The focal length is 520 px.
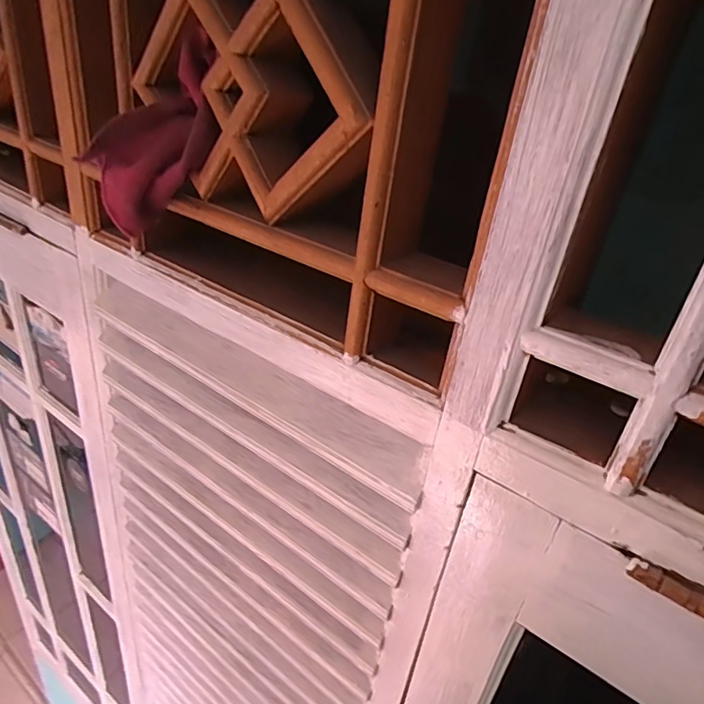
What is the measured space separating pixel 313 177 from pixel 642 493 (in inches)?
11.00

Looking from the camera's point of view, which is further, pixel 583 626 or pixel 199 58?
pixel 199 58

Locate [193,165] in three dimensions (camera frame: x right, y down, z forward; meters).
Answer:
(-0.124, -0.146, 0.409)

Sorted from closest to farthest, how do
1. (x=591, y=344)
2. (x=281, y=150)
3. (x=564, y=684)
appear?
(x=591, y=344) → (x=281, y=150) → (x=564, y=684)

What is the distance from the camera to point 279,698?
2.136ft

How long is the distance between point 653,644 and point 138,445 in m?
0.55

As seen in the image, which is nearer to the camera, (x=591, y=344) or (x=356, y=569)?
(x=591, y=344)

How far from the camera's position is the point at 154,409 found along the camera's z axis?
1.858ft

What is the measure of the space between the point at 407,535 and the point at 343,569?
10.3 cm

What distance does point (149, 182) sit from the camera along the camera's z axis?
41.0cm

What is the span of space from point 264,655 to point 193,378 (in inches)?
14.24

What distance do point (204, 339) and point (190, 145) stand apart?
173 millimetres

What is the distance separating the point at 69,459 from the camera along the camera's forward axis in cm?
87.0

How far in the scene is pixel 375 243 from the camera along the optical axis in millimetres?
336

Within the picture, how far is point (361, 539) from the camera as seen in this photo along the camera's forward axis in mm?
435

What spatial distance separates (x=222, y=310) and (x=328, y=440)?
0.476 ft

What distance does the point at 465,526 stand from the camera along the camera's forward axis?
369mm

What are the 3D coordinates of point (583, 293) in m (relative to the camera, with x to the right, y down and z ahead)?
(0.167, -0.042, 0.378)

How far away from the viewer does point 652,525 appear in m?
0.28

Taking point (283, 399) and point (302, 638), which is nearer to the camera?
point (283, 399)

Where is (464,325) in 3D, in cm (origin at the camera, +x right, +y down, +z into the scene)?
(6.8, -1.6, 31.6)

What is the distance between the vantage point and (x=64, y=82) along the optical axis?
51.4cm

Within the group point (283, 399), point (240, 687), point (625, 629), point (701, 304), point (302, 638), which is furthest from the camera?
point (240, 687)
